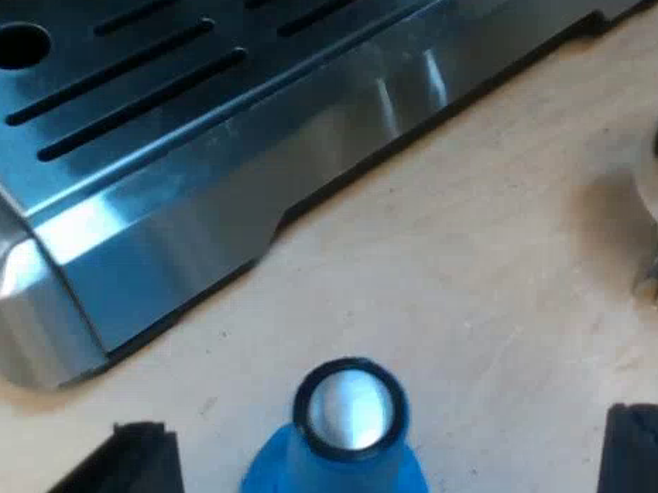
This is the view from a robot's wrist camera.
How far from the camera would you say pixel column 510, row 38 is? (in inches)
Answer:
11.8in
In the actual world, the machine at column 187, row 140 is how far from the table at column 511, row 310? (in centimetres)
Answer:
11.6cm
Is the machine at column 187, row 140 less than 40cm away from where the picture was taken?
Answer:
Yes
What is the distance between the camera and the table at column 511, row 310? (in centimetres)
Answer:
27.6cm
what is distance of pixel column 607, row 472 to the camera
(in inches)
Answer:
4.5in
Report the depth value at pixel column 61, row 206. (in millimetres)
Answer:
221mm
